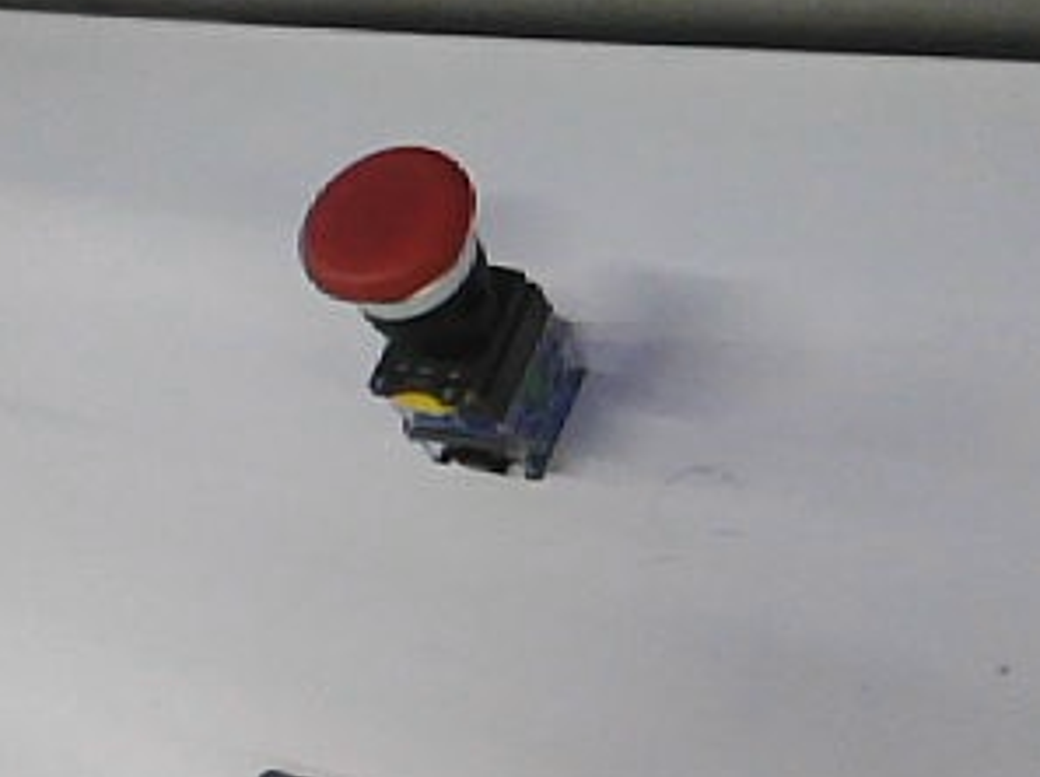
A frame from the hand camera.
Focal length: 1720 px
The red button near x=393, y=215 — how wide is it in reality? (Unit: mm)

37 millimetres

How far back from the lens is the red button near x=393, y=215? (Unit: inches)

13.7 inches

